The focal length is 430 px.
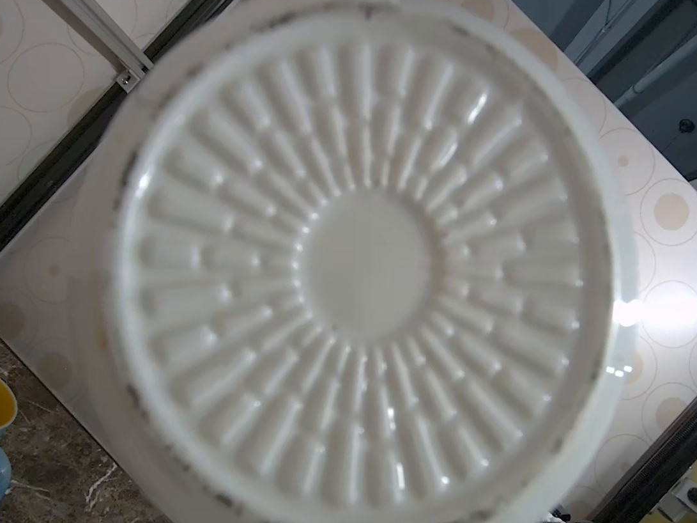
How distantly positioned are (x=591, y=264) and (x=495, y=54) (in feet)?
0.111

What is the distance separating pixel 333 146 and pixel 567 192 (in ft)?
0.122

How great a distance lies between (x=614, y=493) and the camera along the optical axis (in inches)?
25.87

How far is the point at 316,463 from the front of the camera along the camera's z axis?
60mm

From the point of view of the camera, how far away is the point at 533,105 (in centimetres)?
6.8

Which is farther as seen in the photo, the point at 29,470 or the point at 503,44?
the point at 29,470

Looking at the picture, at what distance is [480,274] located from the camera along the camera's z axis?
67 mm

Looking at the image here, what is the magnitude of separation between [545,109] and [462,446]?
50 mm

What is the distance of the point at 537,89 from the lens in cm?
6.8

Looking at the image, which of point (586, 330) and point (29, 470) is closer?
point (586, 330)

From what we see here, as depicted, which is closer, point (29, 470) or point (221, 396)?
point (221, 396)

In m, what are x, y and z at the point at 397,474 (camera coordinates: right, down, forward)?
(0.007, 0.029, 0.060)

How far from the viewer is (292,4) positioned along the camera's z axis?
6.8 cm

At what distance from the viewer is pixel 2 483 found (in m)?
0.371

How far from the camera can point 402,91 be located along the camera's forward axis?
0.069m

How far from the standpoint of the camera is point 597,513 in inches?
25.86

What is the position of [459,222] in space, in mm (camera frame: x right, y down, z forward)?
(18, -6, 68)

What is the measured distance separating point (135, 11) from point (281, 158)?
2.460 ft

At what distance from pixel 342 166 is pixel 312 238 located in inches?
0.45

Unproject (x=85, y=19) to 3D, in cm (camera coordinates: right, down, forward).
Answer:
(-33.5, -28.6, 59.8)

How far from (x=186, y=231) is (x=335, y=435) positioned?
0.115 ft
